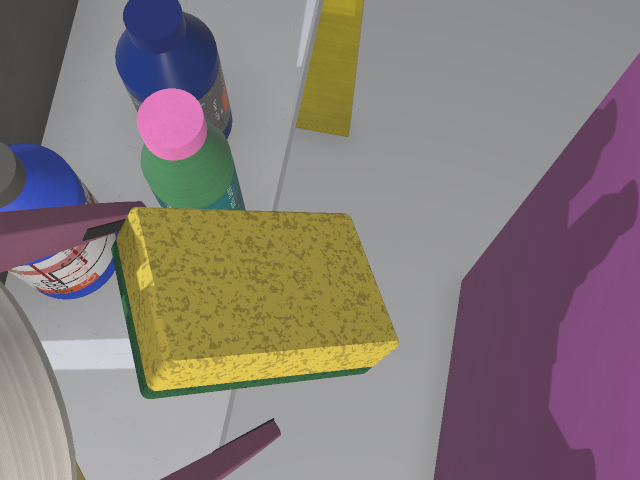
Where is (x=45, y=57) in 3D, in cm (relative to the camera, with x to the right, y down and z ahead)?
(-17.6, -11.7, 48.0)

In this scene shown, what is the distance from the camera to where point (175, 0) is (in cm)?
38.2

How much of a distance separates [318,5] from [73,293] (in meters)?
0.26

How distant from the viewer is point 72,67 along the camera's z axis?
507 mm

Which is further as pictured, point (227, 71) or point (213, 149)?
point (227, 71)

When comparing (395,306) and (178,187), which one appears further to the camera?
(395,306)

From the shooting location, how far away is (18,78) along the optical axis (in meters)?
0.45

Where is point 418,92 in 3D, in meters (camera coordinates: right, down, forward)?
(0.177, -0.265, 1.346)

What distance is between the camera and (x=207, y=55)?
0.41m

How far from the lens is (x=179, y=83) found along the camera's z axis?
15.85 inches

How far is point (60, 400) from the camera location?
0.19 metres

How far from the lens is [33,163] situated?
368 mm

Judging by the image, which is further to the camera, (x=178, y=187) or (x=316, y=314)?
(x=178, y=187)

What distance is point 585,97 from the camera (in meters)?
1.35

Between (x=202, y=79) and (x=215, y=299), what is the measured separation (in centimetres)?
18.9

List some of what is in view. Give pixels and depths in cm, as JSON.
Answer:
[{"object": "bottle", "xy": [171, 58], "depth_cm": 39.3}]

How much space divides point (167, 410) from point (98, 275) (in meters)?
0.09

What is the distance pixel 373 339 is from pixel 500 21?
4.057 feet
